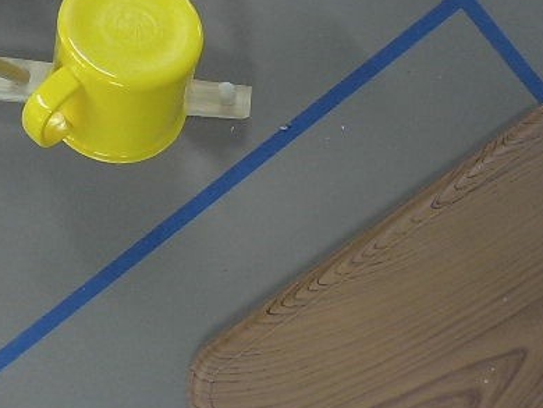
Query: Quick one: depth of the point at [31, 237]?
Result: approx. 0.384 meters
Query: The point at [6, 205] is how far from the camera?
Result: approx. 0.383 meters
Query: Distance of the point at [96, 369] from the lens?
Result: approx. 0.389 meters
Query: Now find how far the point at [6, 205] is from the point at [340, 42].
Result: approx. 0.226 meters
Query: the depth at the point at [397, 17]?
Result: approx. 0.394 meters
